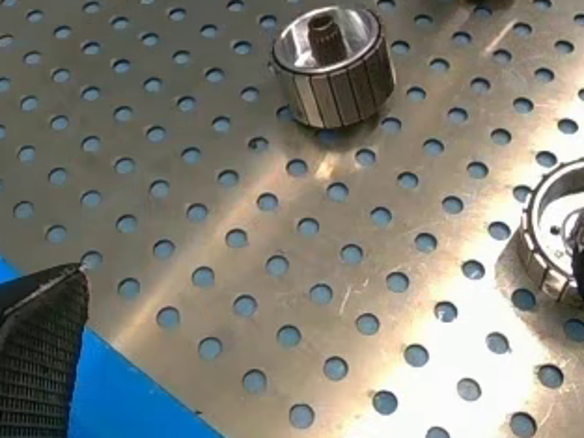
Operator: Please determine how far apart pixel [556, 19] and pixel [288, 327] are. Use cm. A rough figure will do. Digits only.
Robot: 15
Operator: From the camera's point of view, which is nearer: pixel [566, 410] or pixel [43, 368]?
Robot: pixel [43, 368]
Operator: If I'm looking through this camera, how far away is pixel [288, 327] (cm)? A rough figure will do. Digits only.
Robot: 21
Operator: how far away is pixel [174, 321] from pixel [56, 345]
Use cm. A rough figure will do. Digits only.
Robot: 12
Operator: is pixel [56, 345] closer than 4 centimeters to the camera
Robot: no
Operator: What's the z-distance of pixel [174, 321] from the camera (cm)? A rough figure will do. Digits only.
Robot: 21
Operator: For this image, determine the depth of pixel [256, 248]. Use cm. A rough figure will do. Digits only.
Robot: 22
